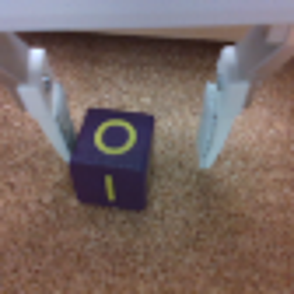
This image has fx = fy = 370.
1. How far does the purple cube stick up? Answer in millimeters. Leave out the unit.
34
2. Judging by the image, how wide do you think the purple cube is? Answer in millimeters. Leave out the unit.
34
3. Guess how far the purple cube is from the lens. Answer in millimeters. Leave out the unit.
163
